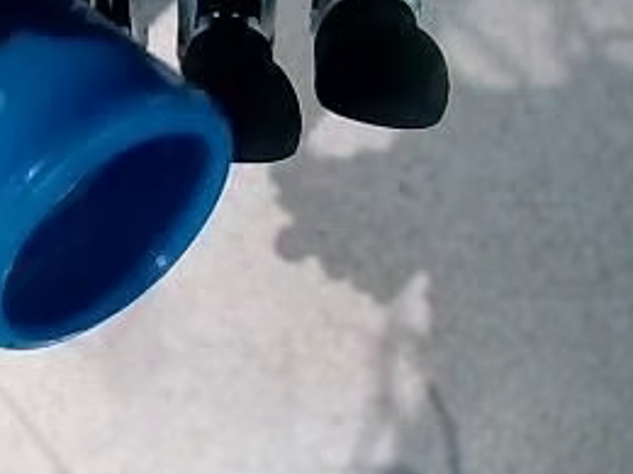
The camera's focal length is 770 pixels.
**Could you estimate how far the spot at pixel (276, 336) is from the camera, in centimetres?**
41.8 centimetres.

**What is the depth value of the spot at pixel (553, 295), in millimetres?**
430 millimetres.

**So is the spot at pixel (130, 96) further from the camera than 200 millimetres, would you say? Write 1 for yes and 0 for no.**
0

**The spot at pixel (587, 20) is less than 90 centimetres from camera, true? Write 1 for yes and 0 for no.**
1

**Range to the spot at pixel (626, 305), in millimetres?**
431 millimetres.

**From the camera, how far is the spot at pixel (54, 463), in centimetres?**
39.2 centimetres.

